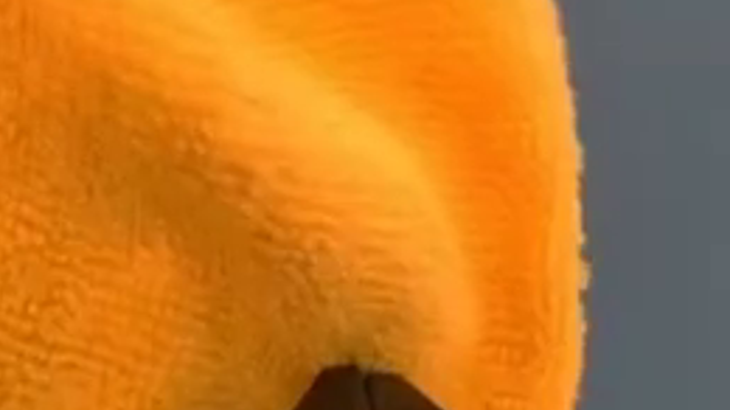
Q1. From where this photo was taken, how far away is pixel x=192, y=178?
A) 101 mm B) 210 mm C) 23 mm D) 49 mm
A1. A)

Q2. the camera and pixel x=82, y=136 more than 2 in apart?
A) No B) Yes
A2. B)

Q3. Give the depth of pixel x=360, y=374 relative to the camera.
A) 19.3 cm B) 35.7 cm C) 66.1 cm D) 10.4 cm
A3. D)

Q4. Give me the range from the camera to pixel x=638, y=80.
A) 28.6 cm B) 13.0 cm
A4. B)

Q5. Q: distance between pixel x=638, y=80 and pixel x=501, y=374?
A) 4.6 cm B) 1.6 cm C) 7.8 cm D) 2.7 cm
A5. A)

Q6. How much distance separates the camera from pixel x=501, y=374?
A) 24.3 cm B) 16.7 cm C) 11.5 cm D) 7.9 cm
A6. C)

